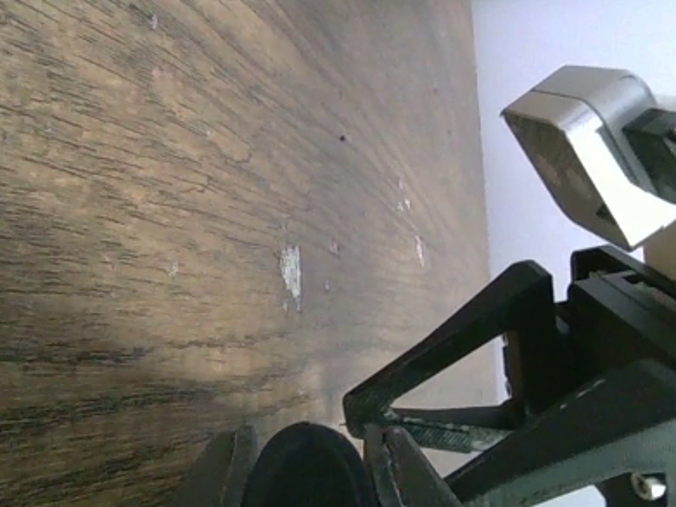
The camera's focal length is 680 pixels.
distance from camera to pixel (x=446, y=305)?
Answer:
0.477 m
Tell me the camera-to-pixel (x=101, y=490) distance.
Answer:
0.111 m
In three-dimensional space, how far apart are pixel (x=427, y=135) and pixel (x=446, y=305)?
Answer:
0.118 m
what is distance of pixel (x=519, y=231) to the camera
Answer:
0.822 m
